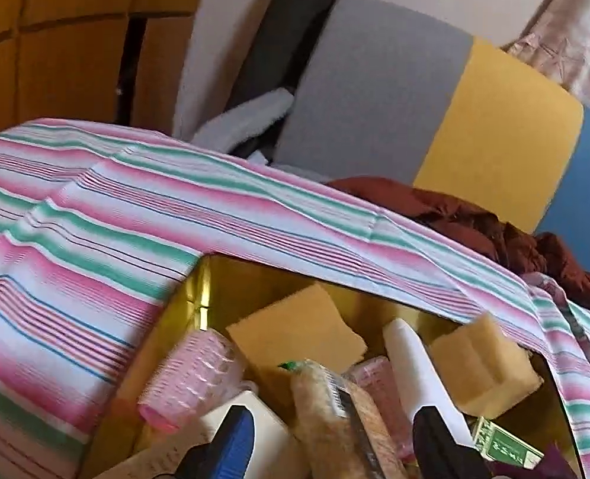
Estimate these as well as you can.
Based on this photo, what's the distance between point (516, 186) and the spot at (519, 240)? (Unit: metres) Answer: About 0.172 m.
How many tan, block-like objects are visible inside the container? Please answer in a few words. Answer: Two tan objects
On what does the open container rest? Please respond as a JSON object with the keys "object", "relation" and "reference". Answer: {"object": "open container", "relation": "on", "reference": "striped cloth"}
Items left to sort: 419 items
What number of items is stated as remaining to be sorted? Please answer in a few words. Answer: 419 items
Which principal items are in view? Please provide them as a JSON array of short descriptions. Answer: ["yellowish open container", "striped cloth", "pink ribbed cylinders", "tan block-like objects", "white cylindrical object", "item in a clear wrapper", "white box-like object", "small green and white item", "dark red cloth", "grey, yellow and blue panel", "dark gripper fingers"]
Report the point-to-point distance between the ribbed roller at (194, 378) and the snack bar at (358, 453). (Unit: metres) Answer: About 0.097 m.
